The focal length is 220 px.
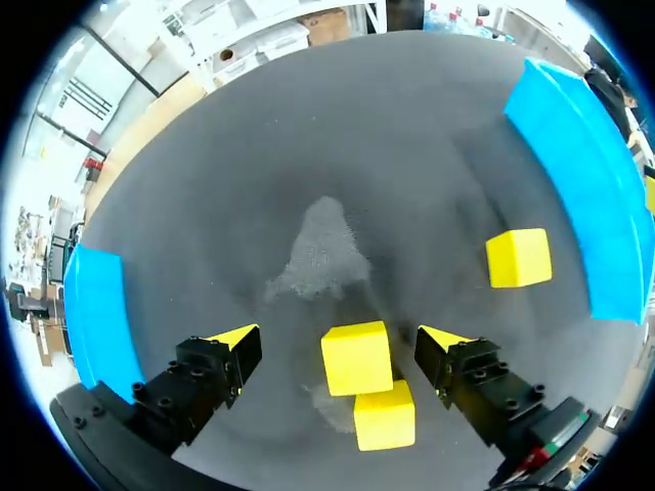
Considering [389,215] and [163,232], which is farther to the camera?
[163,232]

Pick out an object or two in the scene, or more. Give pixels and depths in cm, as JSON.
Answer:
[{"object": "yellow cube", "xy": [356, 358], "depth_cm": 8.8}]

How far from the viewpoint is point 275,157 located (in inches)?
5.80

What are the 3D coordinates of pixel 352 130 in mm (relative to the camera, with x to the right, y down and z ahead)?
(11, -89, 143)

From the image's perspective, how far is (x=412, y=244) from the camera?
0.123 metres

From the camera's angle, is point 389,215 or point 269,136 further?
point 269,136

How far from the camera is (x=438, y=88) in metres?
0.142

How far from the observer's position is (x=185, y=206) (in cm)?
15.4

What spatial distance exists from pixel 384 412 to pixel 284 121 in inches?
8.31

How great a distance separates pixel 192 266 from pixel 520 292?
243mm

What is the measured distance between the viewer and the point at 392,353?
0.114m

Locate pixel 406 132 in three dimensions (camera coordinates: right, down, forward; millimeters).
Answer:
(51, -87, 137)

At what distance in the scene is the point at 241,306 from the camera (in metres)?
0.131

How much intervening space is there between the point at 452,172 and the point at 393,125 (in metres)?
0.056

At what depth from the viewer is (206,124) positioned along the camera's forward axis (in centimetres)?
17.0

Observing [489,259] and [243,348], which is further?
[489,259]

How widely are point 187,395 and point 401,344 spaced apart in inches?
4.35

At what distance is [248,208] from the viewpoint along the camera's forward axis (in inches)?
5.62
